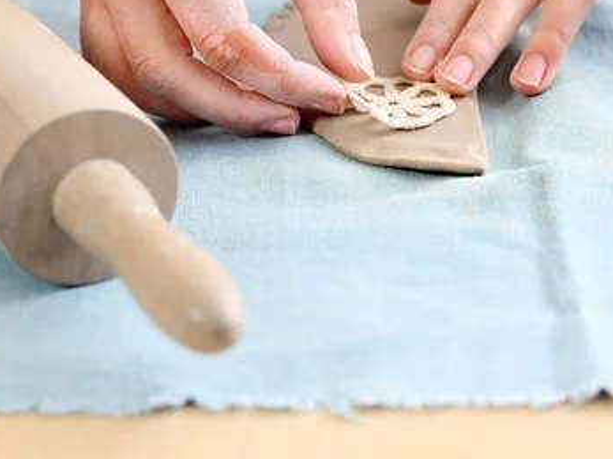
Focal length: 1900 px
* **extra depth of the clay cutout at (385, 53) over the rolling pin handle at (149, 255):** 247 mm
* **greater camera distance (pixel (589, 60), pixel (105, 149)):** pixel (589, 60)
* **camera range to pixel (255, 156):** 812 mm
